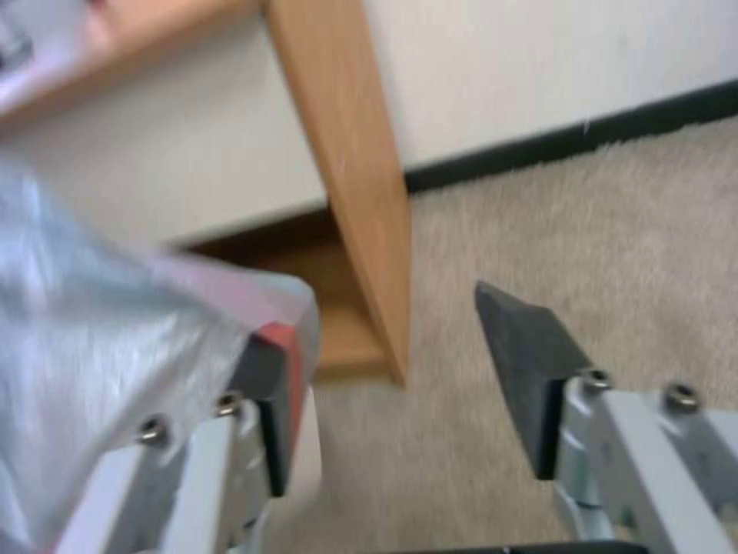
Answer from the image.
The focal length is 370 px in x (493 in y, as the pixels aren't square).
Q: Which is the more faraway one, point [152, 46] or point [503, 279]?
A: point [503, 279]
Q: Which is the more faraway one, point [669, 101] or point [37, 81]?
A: point [669, 101]
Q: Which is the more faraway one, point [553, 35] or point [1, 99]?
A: point [553, 35]
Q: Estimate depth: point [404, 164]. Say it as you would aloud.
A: eighty-one centimetres
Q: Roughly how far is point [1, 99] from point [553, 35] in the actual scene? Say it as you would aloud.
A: seventy-seven centimetres
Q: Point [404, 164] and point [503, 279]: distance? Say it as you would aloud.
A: twenty-nine centimetres
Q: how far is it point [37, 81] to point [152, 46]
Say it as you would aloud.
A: thirteen centimetres
